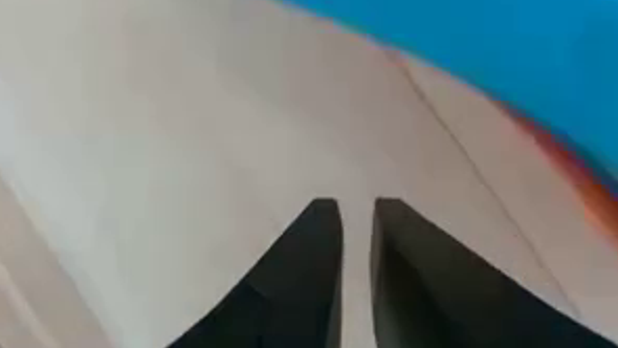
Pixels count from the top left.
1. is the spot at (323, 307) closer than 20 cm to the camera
yes
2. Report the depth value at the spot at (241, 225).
15.7 cm
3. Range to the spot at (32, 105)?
16.2 cm
